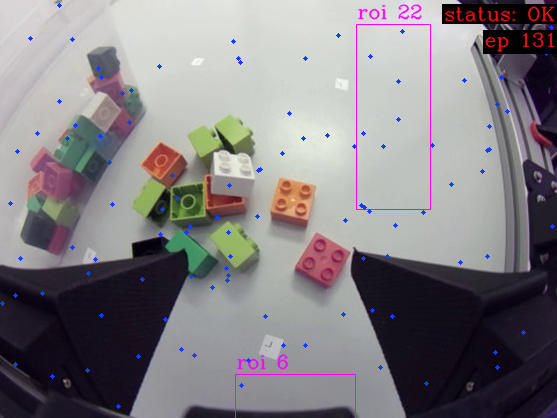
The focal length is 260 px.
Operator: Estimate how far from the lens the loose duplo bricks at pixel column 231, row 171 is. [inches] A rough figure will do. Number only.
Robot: 8
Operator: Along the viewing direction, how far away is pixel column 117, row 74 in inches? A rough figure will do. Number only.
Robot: 8
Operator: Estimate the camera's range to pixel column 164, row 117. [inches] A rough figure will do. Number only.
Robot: 11
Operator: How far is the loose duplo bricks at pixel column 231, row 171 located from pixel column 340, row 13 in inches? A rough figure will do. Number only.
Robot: 14
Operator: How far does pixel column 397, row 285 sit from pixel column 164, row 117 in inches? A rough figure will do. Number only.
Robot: 11
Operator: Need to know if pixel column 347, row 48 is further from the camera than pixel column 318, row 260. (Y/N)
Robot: Y
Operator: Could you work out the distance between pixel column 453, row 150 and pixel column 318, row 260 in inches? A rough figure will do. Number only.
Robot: 8
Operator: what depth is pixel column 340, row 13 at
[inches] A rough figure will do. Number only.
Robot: 14
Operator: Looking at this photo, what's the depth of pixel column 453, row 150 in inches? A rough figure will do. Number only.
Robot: 10
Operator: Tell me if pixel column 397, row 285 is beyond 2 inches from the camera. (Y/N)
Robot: Y
